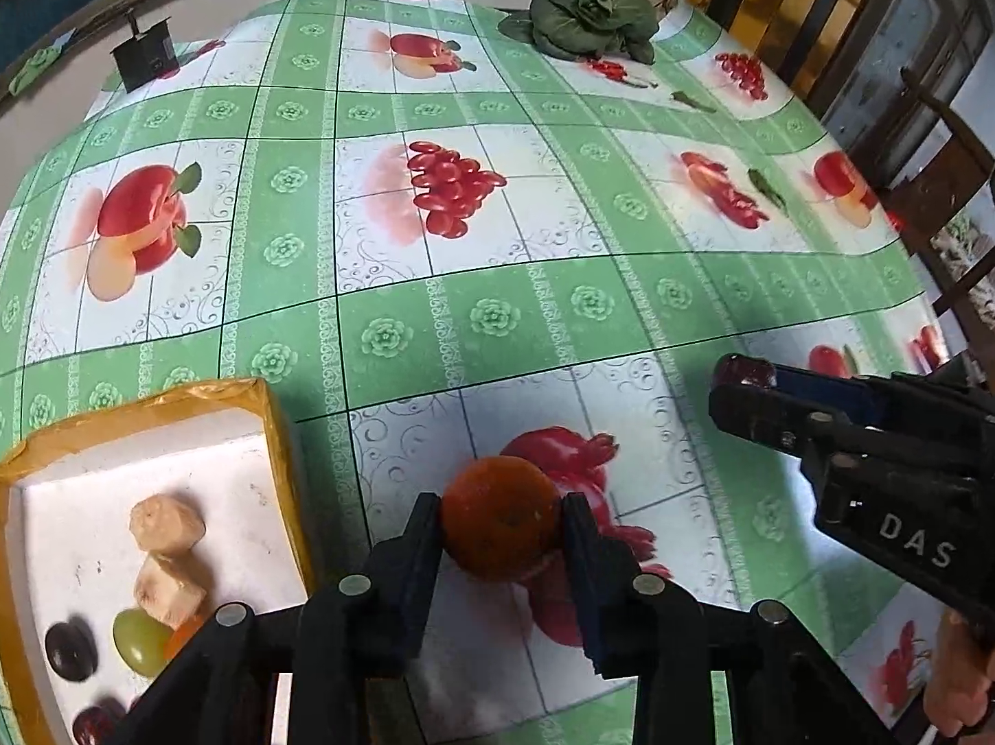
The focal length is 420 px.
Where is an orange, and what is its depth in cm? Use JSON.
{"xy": [500, 510], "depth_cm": 10.5}
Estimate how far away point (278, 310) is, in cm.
17.7
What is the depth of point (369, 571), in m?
0.085
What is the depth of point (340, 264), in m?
0.190
